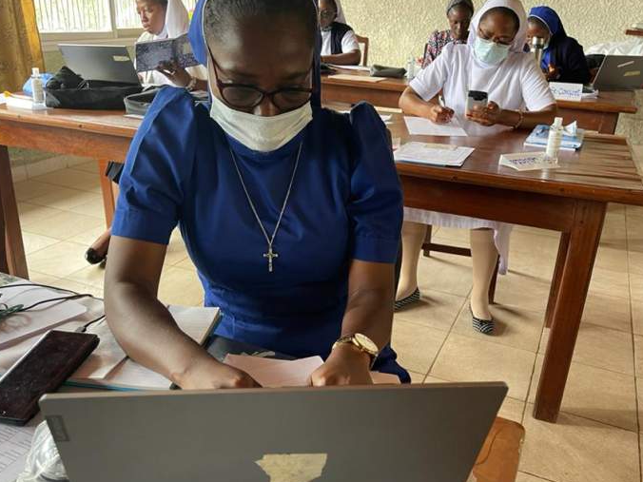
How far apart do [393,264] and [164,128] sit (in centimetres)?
47

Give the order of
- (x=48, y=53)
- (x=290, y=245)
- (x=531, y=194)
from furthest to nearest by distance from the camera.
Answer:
(x=48, y=53) → (x=531, y=194) → (x=290, y=245)

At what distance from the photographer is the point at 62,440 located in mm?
465

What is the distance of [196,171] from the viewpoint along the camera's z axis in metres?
1.01

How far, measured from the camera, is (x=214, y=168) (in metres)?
1.01

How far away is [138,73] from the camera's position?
9.14ft

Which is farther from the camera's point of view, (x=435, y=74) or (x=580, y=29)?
(x=580, y=29)

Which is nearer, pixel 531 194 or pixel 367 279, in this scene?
pixel 367 279

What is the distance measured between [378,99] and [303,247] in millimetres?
2784

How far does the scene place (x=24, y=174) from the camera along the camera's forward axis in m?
4.05

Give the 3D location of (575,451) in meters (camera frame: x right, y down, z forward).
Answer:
(0.78, 0.65, 1.75)

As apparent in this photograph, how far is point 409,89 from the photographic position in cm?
268

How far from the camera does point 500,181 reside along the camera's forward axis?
66.4 inches

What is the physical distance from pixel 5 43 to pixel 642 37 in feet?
17.3

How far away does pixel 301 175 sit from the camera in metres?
1.02

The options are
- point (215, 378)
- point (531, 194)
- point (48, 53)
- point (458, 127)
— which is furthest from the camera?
point (48, 53)

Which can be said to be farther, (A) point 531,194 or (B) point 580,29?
(B) point 580,29

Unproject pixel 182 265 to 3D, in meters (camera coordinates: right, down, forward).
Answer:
(-0.69, 0.12, 2.86)

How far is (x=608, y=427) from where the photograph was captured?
6.09ft

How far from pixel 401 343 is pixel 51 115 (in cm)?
164

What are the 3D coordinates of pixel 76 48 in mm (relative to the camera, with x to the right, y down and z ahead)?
(-1055, -832, 2494)

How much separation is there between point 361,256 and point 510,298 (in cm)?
188

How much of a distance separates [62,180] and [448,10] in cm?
306
